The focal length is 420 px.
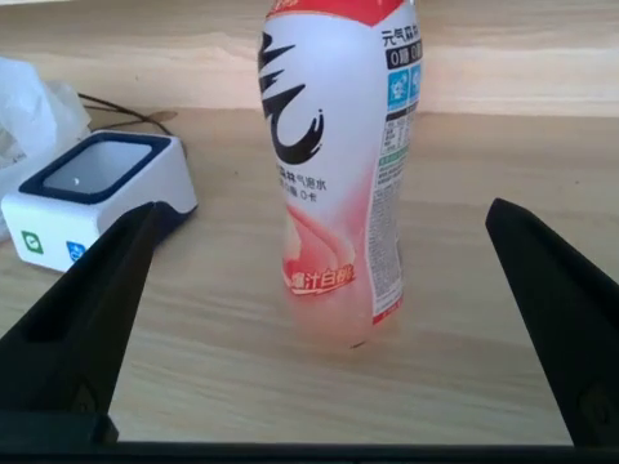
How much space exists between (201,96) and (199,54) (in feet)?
0.20

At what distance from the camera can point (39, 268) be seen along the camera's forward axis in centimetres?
33.0

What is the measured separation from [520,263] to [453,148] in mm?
382

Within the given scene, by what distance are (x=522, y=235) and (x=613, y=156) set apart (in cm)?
40.7

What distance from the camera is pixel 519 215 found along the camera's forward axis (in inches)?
4.33

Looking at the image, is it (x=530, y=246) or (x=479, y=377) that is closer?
(x=530, y=246)

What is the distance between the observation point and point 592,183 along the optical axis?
0.38m

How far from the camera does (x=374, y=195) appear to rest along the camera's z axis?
183 mm

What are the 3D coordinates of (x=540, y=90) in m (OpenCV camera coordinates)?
(0.271, -0.166, 0.510)

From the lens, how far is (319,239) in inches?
7.68

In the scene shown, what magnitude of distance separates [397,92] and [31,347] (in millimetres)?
139

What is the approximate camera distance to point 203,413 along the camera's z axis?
22.0 centimetres

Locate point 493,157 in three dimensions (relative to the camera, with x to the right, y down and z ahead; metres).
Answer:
(0.185, -0.075, 0.437)

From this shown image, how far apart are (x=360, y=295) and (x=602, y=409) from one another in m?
0.13

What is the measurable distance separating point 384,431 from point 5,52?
0.85m

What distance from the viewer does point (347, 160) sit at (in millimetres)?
169

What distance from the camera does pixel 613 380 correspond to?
0.08m

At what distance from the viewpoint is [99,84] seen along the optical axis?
2.264 feet

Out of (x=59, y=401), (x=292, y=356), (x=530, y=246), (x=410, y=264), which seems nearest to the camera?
(x=59, y=401)

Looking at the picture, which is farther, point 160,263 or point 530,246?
point 160,263

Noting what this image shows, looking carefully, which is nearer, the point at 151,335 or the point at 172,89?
the point at 151,335

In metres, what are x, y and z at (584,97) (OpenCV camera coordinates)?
(0.316, -0.155, 0.501)

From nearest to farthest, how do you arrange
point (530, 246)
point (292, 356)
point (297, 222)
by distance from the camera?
point (530, 246) < point (297, 222) < point (292, 356)
